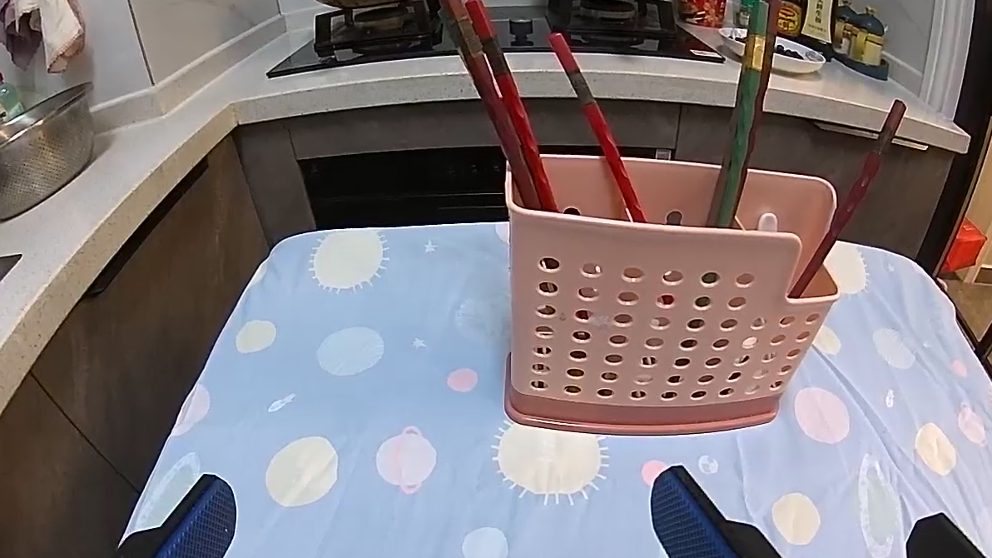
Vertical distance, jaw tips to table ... 14.2 cm
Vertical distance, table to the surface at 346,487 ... 0.0 cm
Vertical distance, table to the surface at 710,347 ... 7.1 cm
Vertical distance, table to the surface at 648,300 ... 10.1 cm
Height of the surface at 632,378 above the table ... 4.5 cm
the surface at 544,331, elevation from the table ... 7.1 cm
